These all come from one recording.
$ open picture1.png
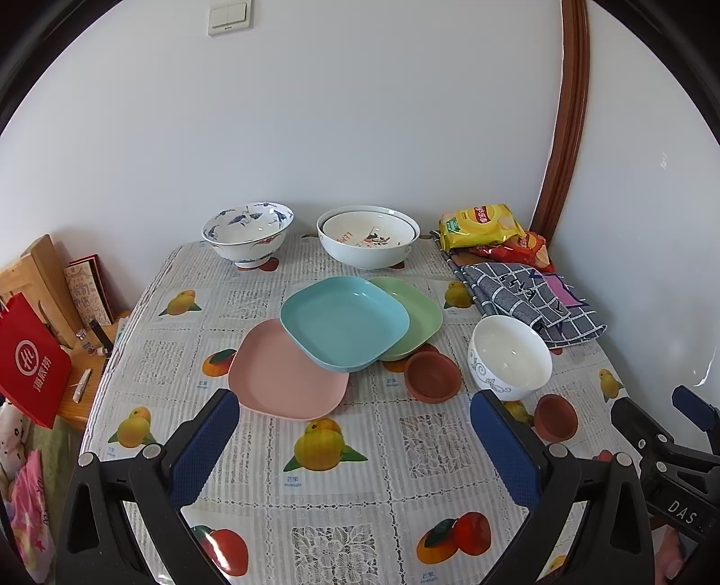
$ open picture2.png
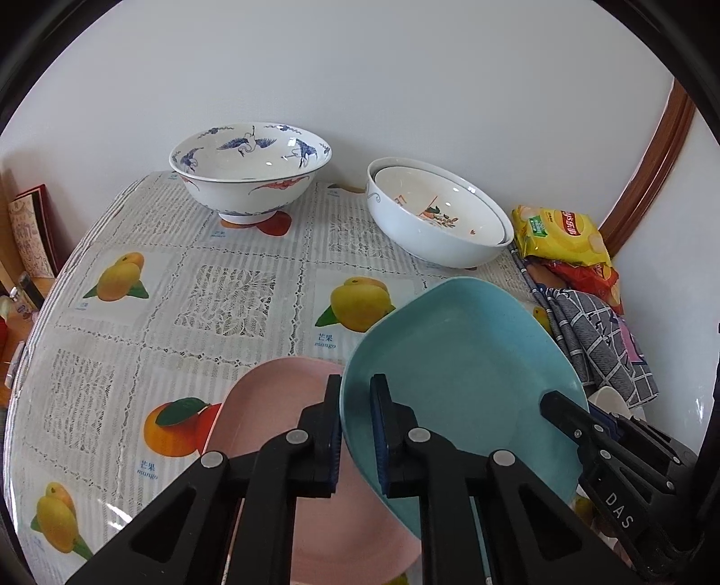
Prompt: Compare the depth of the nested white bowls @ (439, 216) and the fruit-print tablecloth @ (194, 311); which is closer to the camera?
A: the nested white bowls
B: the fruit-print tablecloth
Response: B

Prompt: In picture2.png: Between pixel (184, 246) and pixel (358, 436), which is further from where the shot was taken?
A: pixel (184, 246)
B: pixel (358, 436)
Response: A

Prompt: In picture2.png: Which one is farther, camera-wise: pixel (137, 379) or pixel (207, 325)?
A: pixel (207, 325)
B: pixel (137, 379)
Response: A

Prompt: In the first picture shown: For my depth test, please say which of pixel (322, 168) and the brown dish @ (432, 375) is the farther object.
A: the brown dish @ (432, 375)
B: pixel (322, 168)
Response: B

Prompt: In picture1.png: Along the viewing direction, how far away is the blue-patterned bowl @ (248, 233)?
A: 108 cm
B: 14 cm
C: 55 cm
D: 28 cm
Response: C

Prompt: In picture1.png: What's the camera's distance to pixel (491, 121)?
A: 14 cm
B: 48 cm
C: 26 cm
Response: B

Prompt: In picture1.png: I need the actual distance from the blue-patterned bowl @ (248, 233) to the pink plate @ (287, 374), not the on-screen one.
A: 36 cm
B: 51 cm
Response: A

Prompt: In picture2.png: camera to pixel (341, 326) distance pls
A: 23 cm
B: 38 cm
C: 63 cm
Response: A

